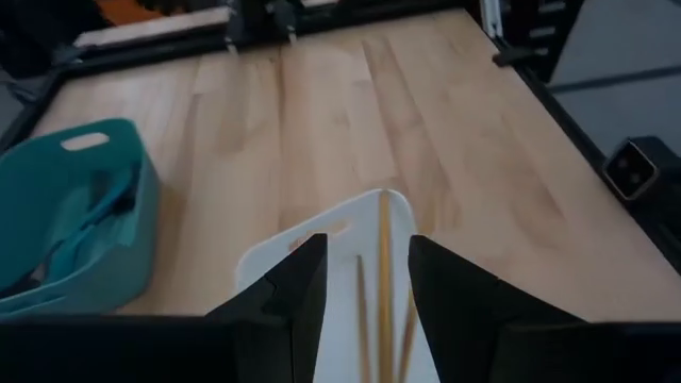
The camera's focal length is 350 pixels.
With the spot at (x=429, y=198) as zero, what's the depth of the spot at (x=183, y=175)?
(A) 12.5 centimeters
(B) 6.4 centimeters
(B)
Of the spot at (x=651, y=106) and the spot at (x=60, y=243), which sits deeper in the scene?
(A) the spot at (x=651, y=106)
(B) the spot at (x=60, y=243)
(A)
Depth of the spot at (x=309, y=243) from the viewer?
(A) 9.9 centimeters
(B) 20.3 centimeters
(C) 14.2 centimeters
(A)
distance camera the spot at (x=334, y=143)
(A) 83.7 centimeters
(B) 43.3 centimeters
(B)
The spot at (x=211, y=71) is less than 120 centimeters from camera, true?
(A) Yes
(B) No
(A)
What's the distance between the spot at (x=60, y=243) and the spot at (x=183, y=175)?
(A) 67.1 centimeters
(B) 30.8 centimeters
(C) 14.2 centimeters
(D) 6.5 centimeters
(C)
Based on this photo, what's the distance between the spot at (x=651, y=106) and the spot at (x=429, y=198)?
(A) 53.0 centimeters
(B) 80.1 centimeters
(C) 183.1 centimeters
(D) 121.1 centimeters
(C)
